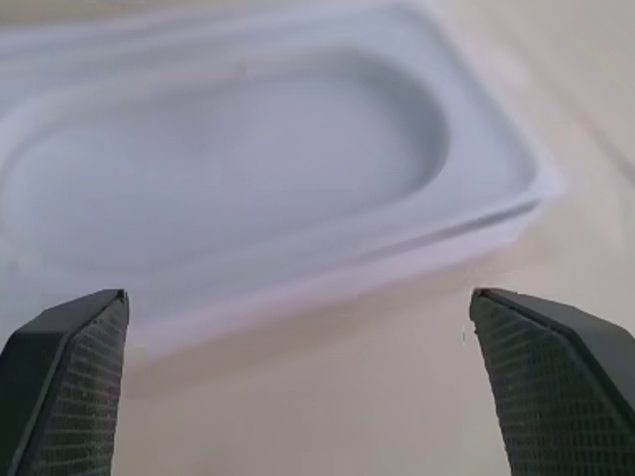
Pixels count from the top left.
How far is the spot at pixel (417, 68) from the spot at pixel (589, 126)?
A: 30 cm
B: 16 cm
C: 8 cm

C: 8 cm

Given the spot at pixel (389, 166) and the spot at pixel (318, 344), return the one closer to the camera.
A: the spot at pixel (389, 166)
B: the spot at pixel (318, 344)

B: the spot at pixel (318, 344)

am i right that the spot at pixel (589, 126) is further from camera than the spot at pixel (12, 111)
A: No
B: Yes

B: Yes

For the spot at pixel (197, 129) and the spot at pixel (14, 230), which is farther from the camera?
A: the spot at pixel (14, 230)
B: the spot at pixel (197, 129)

B: the spot at pixel (197, 129)

